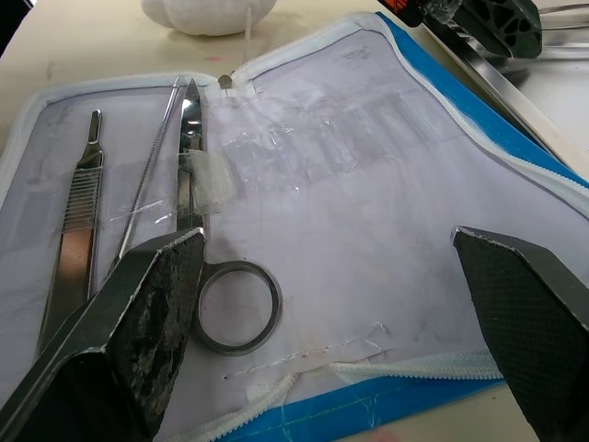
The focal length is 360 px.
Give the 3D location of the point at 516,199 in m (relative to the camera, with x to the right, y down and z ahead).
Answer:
(0.065, -0.005, 0.104)

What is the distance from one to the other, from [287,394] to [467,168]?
0.086m

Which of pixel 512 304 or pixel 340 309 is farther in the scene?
pixel 340 309

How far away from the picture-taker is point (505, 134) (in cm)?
12.0

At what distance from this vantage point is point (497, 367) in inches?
3.06

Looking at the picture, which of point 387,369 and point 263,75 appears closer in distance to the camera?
point 387,369

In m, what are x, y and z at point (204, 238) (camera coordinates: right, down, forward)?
(-0.025, 0.006, 0.102)

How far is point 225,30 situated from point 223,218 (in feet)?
0.473

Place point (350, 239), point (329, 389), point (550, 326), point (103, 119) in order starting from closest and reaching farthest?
1. point (550, 326)
2. point (329, 389)
3. point (350, 239)
4. point (103, 119)

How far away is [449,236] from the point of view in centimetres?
10.2

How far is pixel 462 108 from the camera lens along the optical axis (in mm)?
131

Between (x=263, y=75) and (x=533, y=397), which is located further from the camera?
(x=263, y=75)

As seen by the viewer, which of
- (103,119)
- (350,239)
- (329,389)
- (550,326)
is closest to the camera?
(550,326)

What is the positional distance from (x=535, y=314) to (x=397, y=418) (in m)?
0.036

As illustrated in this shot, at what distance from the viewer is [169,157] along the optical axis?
0.131 metres

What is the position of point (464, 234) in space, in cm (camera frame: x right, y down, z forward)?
(4.5, 0.5, 9.4)

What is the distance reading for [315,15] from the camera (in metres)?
0.230

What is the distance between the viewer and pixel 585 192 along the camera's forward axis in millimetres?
97

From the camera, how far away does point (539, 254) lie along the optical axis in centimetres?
7.1

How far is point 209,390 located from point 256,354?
0.044ft

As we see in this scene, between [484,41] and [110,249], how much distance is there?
0.569 feet

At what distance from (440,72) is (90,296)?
15.0 cm

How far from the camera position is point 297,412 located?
0.078m
